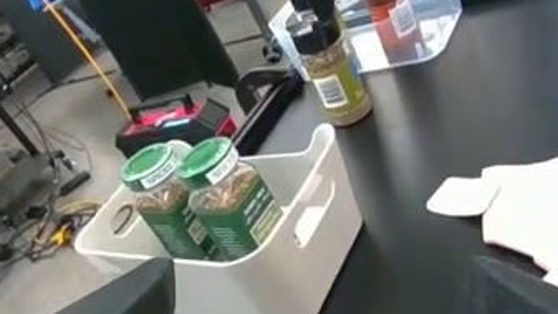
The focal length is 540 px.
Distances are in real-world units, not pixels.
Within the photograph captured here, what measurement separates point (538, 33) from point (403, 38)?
13.0cm

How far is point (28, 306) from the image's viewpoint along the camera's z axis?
2241 millimetres

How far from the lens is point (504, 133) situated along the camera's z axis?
1.396 feet

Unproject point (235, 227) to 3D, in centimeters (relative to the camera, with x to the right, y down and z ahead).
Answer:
(-3.0, 4.9, 36.9)

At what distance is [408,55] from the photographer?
58.0 centimetres

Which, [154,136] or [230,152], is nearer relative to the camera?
[230,152]

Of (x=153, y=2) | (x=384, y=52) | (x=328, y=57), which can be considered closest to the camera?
(x=328, y=57)

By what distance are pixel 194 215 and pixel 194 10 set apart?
2547 millimetres

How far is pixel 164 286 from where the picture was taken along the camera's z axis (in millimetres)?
95

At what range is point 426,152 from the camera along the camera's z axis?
1.472 ft

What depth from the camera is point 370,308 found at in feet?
1.12

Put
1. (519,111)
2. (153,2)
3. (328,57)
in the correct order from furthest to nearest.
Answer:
1. (153,2)
2. (328,57)
3. (519,111)

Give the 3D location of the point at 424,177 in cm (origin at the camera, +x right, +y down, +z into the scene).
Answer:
(11.5, 1.7, 42.4)

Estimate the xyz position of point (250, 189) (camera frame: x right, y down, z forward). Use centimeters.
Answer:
(-2.0, 2.3, 37.3)

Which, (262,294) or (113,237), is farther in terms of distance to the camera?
(113,237)

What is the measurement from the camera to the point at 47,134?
407.1cm

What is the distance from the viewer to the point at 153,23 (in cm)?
304.6

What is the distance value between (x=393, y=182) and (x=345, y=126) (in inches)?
4.73

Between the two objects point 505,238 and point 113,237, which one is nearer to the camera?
point 505,238

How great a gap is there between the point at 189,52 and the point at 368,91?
259.7 cm

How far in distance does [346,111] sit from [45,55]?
5012 millimetres

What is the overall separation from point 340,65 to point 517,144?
0.17 meters

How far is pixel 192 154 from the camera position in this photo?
37.2 cm
